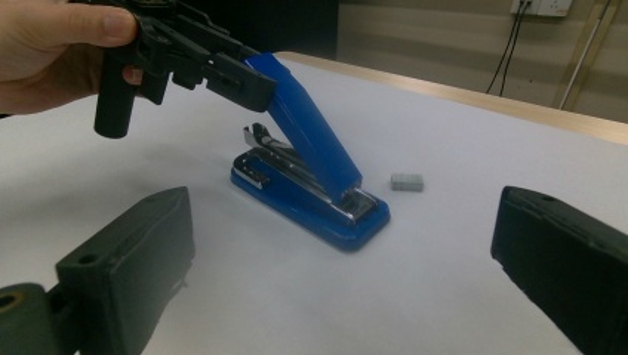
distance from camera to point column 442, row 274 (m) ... 0.19
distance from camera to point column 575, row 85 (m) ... 1.17
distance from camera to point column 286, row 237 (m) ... 0.22
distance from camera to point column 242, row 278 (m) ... 0.19
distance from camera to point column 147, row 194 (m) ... 0.26
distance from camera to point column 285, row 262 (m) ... 0.20
